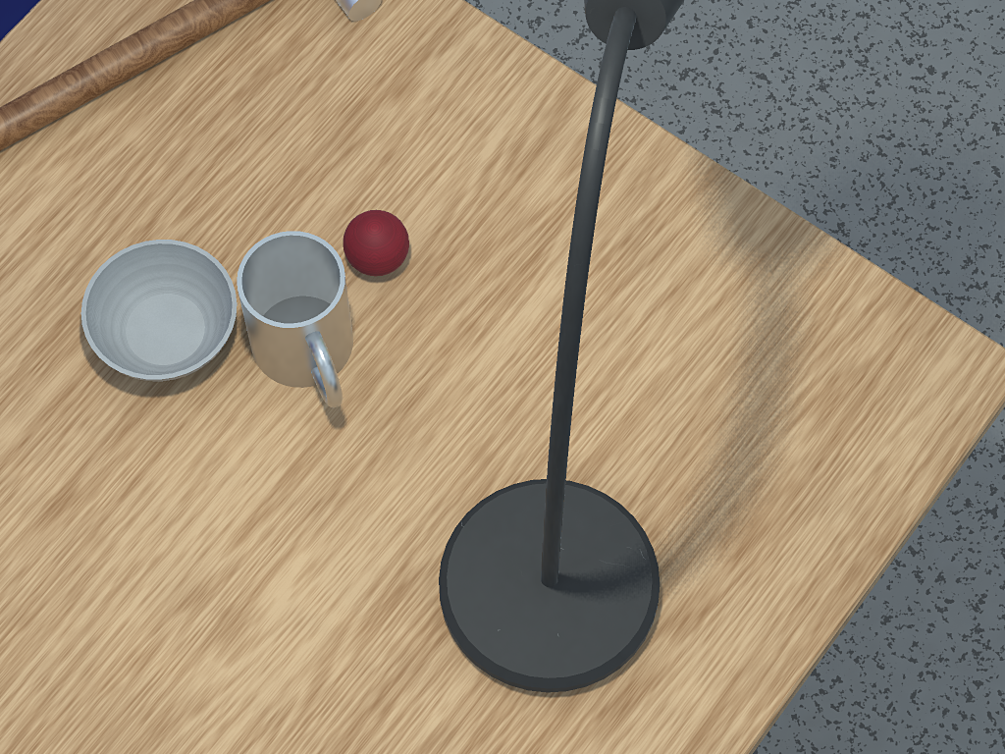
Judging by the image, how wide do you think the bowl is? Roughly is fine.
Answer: 0.1 metres
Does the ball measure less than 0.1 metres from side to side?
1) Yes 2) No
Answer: 1
